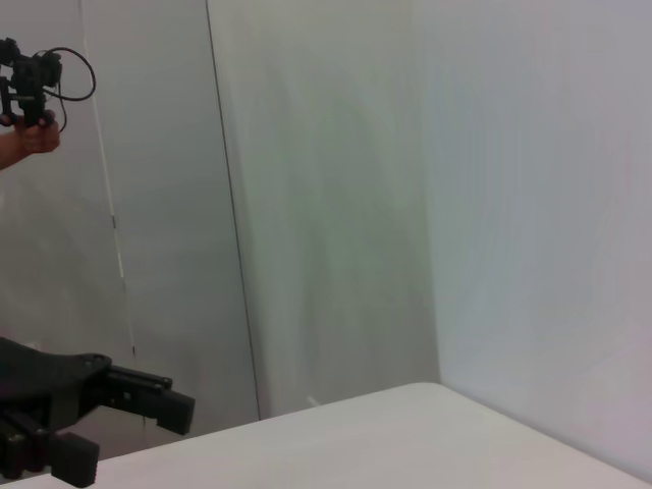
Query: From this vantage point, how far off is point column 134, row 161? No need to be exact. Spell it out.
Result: Two hundred two centimetres
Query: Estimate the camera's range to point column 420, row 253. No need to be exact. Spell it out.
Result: One hundred ten centimetres
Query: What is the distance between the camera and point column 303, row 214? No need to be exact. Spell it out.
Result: One hundred fifty-five centimetres
